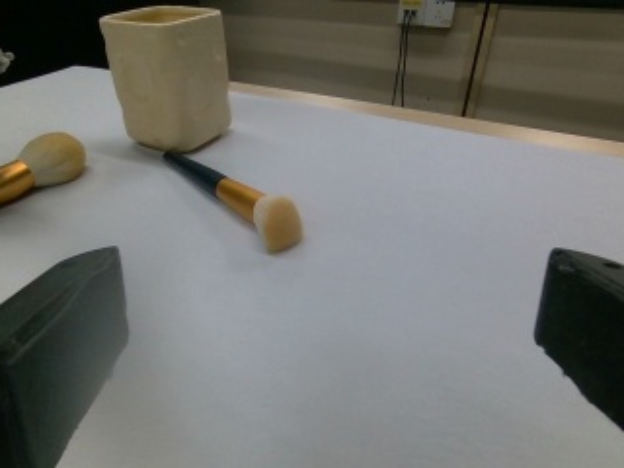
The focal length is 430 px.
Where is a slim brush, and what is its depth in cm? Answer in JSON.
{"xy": [240, 203], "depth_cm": 28.6}
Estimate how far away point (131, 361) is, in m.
0.20
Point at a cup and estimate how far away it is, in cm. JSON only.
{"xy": [166, 75], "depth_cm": 33.4}
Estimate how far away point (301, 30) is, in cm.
153.5
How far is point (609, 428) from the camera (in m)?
0.17
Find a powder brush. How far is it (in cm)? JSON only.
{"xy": [26, 170], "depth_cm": 31.7}
